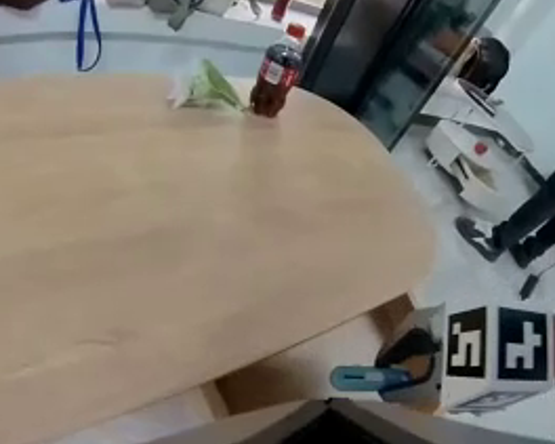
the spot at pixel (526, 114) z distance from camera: 186.9 cm
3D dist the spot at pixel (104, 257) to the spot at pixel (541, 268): 208.7 cm
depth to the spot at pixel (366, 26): 87.1 cm
